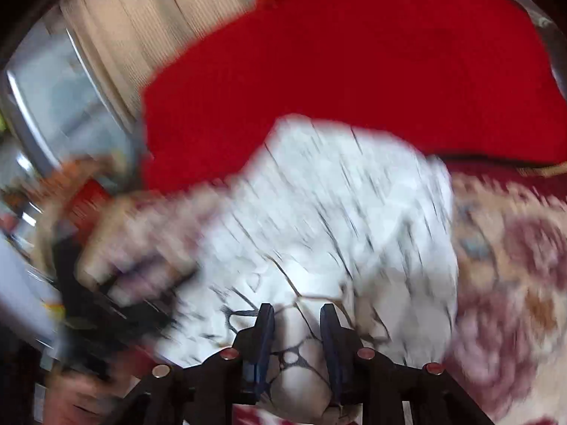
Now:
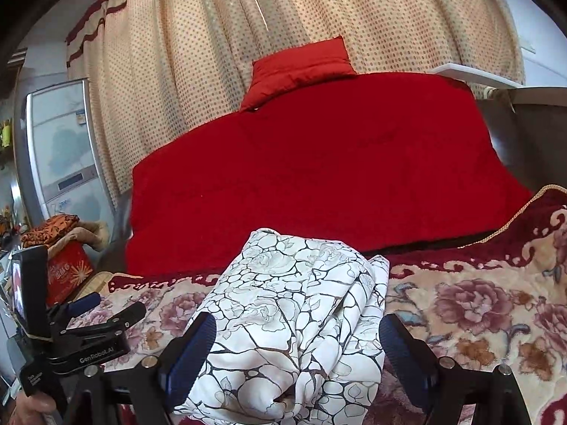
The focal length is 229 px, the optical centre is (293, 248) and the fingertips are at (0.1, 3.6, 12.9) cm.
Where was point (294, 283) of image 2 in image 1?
[347, 197]
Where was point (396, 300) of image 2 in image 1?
[460, 224]
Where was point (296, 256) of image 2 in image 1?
[344, 160]
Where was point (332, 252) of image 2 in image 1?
[390, 153]
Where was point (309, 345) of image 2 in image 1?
[368, 290]
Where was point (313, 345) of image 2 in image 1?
[374, 290]
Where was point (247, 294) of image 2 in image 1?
[287, 213]
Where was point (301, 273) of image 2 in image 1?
[354, 182]
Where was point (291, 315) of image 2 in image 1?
[345, 244]
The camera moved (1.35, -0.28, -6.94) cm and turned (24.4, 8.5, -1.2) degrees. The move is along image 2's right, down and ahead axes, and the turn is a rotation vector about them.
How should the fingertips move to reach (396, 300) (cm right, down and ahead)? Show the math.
Match in image 1: (460, 224)
Lens distortion: too large to triangulate
Estimated depth ≈ 30.8 cm
Right of the camera ≈ 15.1 cm
Down from the camera ≈ 7.6 cm
From the fingertips = (right, down, depth) - fingertips = (15.1, 7.6, 30.8) - (0.1, 3.6, 12.9) = (15.0, 4.0, 17.9) cm
Would the fingertips close on that exact spot? no
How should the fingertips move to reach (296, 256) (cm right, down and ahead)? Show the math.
Match in image 1: (344, 160)
Lens distortion: too large to triangulate
Estimated depth ≈ 29.5 cm
Right of the camera = (x - centre x) × depth / focal length = (296 - 293) × 29.5 / 229 = 0.4 cm
Down from the camera = (y - centre y) × depth / focal length = (256 - 248) × 29.5 / 229 = 1.0 cm
From the fingertips = (right, down, depth) - fingertips = (0.4, 1.0, 29.5) - (0.1, 3.6, 12.9) = (0.3, -2.6, 16.6) cm
Would the fingertips close on that exact spot? no
